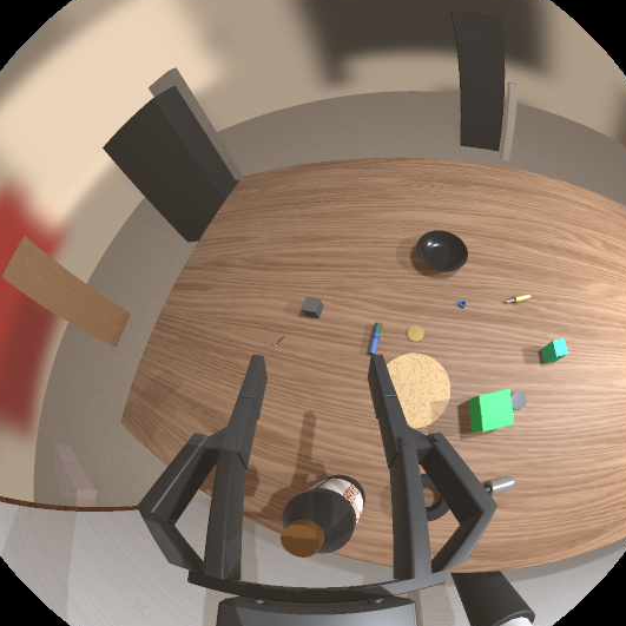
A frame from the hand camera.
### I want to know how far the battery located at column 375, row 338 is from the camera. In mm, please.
313 millimeters

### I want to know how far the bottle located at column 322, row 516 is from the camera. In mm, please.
145 millimeters

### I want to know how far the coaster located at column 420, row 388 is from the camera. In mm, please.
272 millimeters

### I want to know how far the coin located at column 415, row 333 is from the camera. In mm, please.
308 millimeters

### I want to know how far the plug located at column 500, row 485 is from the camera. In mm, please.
170 millimeters

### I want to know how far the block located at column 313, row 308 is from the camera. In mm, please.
350 millimeters

